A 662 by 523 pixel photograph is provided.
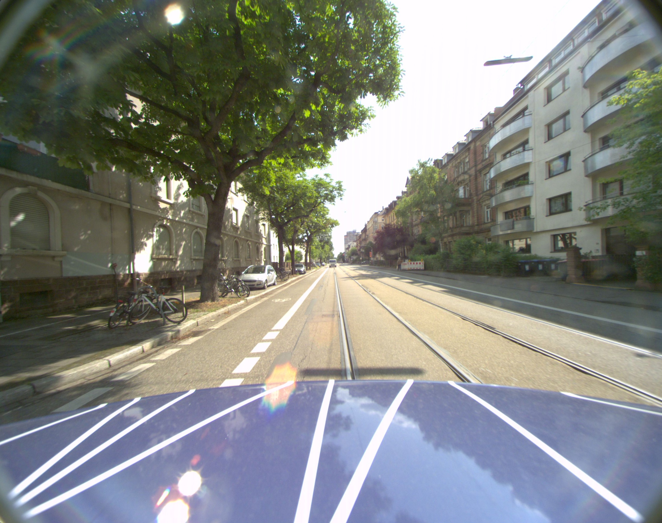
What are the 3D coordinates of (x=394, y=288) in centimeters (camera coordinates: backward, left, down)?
(-1289, -346, 137)

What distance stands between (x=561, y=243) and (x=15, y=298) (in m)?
29.2

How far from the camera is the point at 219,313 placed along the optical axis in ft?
25.2

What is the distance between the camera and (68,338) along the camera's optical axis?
5.37 m

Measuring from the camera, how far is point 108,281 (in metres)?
9.08

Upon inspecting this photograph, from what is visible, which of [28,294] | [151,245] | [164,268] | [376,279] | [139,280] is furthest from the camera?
[376,279]

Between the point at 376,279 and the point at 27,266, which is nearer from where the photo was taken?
the point at 27,266

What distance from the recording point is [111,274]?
9244 mm

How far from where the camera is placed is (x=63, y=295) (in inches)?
297

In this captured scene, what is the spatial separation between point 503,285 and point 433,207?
56.9 feet

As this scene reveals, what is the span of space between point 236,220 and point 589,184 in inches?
1045

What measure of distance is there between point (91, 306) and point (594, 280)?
21330 mm

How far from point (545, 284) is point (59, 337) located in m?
18.9

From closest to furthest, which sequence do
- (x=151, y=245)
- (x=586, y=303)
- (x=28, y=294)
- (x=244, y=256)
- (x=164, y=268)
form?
(x=28, y=294) → (x=586, y=303) → (x=151, y=245) → (x=164, y=268) → (x=244, y=256)

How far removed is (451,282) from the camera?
1559cm

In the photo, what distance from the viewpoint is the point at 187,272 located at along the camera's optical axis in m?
14.0

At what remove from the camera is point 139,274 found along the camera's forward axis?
10.6 m

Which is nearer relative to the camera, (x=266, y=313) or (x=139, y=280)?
(x=266, y=313)

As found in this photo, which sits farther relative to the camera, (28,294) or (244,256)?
(244,256)

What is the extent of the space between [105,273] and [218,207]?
5240mm

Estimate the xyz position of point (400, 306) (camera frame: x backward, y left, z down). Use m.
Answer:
(-7.97, -2.32, 1.45)

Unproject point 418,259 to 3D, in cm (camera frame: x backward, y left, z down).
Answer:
(-3079, -1143, -64)

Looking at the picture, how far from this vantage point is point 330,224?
124 feet
